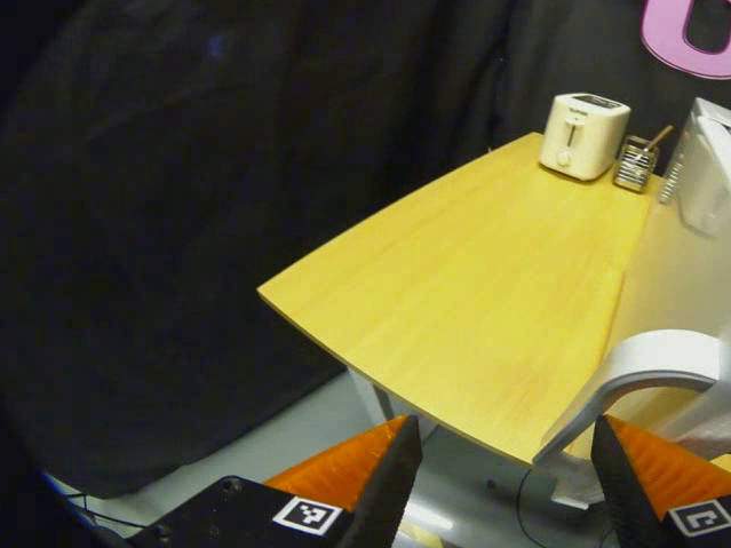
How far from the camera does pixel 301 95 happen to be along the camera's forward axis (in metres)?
0.517

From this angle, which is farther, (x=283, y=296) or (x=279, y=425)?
(x=279, y=425)

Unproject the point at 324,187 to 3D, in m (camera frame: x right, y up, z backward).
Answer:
(-0.083, 0.173, -0.649)

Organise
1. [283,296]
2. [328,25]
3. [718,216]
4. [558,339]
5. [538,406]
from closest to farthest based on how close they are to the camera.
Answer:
[718,216] < [538,406] < [558,339] < [283,296] < [328,25]

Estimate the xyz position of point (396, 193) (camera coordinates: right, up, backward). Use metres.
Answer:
(0.062, 0.201, -0.800)

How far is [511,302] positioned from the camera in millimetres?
354

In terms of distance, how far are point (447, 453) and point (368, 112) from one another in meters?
0.913

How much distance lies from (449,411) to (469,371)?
47mm

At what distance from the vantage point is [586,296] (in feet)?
1.134

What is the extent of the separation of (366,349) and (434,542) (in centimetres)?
74.6

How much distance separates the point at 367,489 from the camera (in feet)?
0.306

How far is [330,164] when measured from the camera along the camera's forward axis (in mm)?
630

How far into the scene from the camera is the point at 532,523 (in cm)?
65.1

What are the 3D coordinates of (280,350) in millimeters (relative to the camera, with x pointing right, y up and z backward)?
(-200, -187, -796)

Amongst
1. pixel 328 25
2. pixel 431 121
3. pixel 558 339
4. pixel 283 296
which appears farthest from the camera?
pixel 431 121

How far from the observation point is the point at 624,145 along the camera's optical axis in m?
0.543

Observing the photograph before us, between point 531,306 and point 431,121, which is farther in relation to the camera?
point 431,121

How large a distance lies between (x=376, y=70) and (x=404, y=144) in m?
0.213

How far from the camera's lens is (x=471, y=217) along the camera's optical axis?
48.0 cm

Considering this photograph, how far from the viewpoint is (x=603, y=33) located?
1.766 feet

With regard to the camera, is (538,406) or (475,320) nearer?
(538,406)

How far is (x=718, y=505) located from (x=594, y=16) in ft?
3.229

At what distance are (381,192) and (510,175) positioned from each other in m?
0.277
